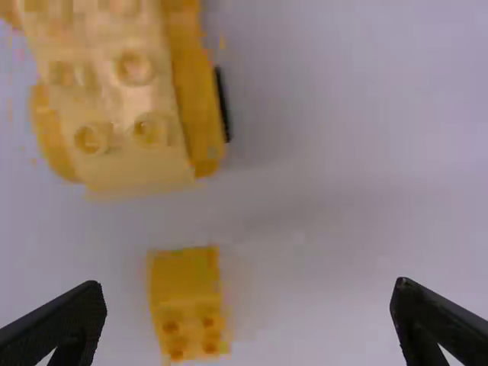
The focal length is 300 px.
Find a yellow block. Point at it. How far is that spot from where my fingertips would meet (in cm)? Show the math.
Where the fingertips would meet: pixel (247, 296), depth ≈ 9.5 cm
Yellow block: pixel (185, 305), depth ≈ 11.5 cm
Forward = object depth − fingertip depth = 11.5 − 9.5 = 2.0 cm
Right of the fingertips ≈ -2.4 cm
Down from the fingertips ≈ 1.1 cm
Distance = √(forward² + right² + down²) = √(2.0² + (-2.4)² + 1.1²) = 3.3 cm
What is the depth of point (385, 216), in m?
0.14
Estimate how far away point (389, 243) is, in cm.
14.2
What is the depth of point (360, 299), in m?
0.15
